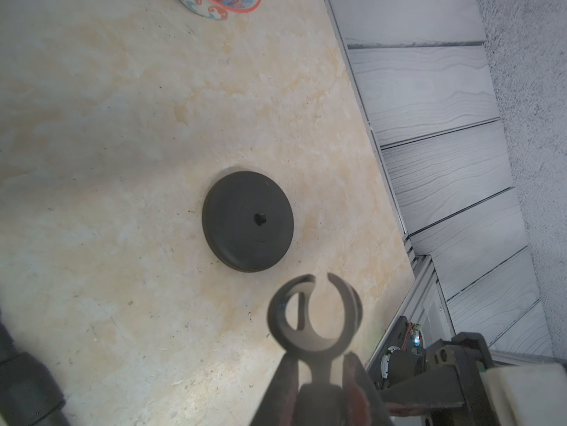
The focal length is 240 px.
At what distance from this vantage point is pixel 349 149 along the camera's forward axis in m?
0.440

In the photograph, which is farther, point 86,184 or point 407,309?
point 407,309

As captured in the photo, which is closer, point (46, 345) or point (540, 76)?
point (46, 345)

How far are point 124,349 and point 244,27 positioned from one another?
375mm

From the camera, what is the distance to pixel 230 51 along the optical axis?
0.325 m

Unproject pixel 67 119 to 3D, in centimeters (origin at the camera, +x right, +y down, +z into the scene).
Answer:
(-17.3, -7.1, 22.5)

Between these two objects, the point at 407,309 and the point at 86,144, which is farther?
the point at 407,309

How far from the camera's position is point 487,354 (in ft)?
0.430

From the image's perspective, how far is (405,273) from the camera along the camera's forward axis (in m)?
0.493

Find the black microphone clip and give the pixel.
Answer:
[315,339]

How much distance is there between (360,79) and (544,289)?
0.600 meters

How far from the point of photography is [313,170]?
1.244 feet

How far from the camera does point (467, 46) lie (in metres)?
0.403

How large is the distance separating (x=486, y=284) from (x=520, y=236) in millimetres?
145

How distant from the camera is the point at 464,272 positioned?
0.549m

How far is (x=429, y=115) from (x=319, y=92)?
25.3cm

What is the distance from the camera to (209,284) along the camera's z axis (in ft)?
0.867

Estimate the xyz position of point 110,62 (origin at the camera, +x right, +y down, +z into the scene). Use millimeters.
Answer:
(-155, -128, 249)
